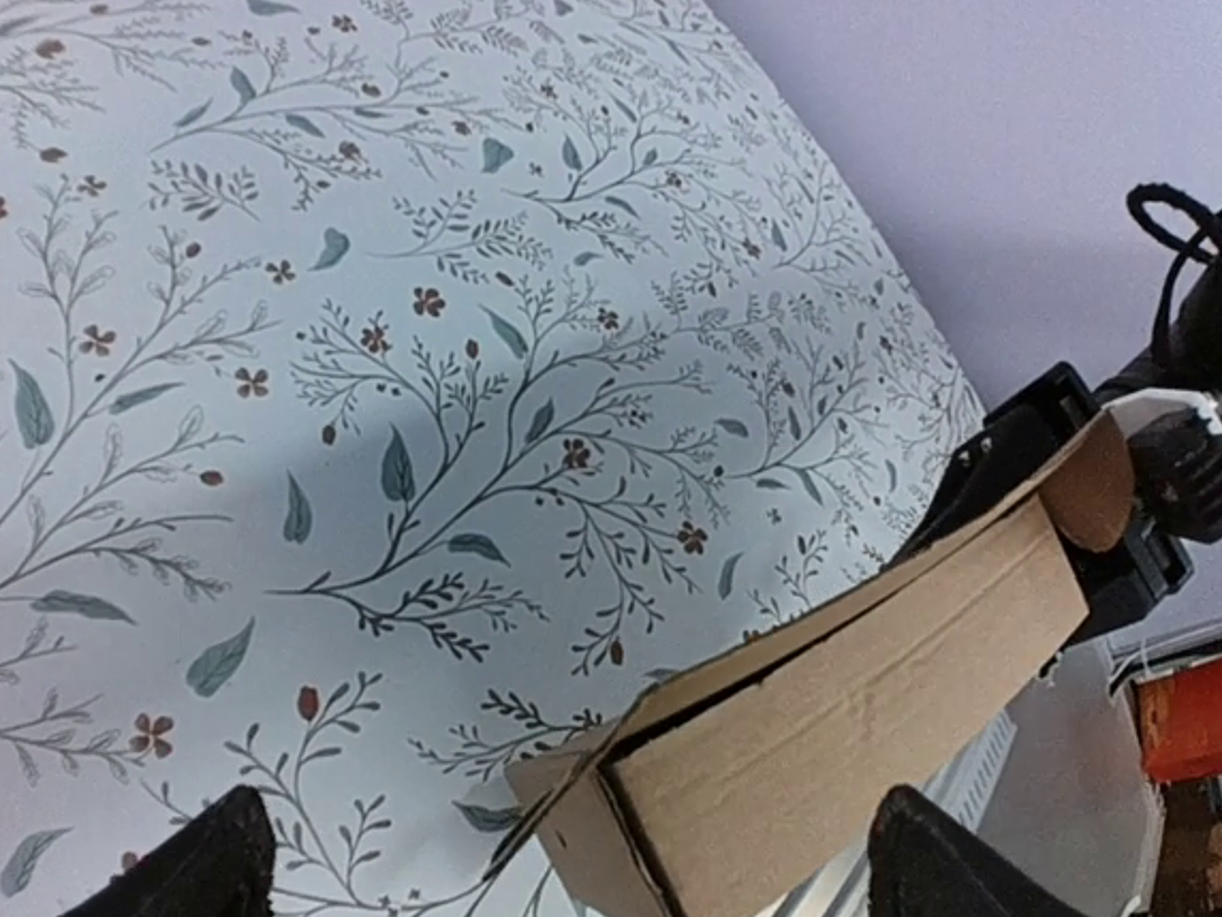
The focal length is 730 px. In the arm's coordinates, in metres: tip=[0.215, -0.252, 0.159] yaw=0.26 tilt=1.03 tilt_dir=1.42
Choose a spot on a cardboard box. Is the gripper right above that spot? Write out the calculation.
Cardboard box: pixel (697, 806)
Where the gripper would land: (302, 807)
Gap right in the picture: about 0.052 m
Gap up in the picture: about 0.005 m
Picture right, in the arm's axes = (cos(yaw), sin(yaw)) = (cos(0.26), sin(0.26)) = (0.966, 0.257)
Picture up, in the arm's axes = (-sin(yaw), cos(yaw)) = (-0.257, 0.966)
Move = gap right * picture right + gap up * picture up = 0.052 * (0.966, 0.257) + 0.005 * (-0.257, 0.966) = (0.049, 0.018) m
Target = tip + move = (0.215, -0.252) + (0.049, 0.018) = (0.264, -0.234) m
Length of the move = sqrt(0.049^2 + 0.018^2) = 0.052 m
Lined up (within 0.02 m)? 0.052 >= 0.02, so no
